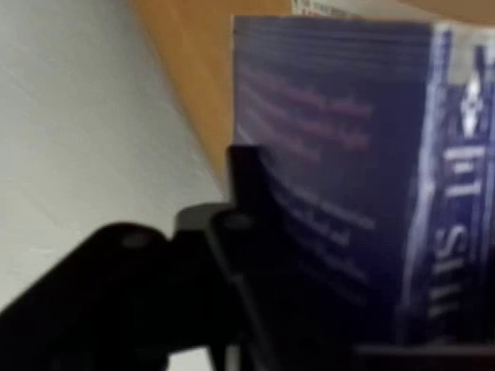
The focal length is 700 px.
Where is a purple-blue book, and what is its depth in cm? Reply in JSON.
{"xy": [366, 96], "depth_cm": 11.6}
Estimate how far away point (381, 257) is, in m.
0.115
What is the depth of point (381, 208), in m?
0.115
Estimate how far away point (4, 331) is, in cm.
9.7
